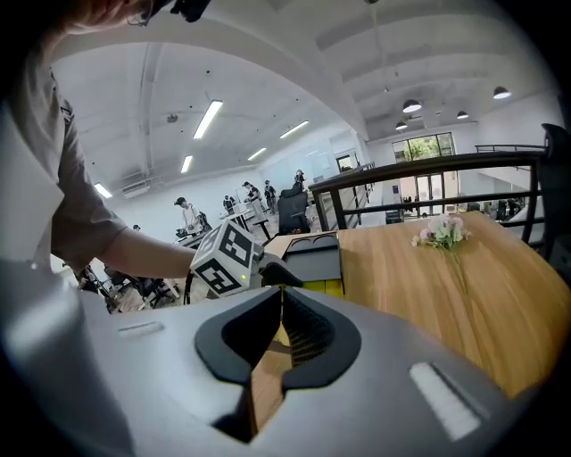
> Estimate how far from the lens the spot at pixel 356,180 is.
A. 123.4 centimeters
B. 75.3 centimeters
B
> Could you estimate how far the spot at pixel 311,257 is from the camera?
A. 153.5 centimeters
B. 281.0 centimeters
C. 83.9 centimeters
D. 45.8 centimeters
D
> which is deeper the spot at pixel 218,136 or the spot at pixel 384,172
A. the spot at pixel 384,172
B. the spot at pixel 218,136
B
> Estimate the camera's range to the spot at pixel 256,177.
A. 348.5 centimeters
B. 694.5 centimeters
B
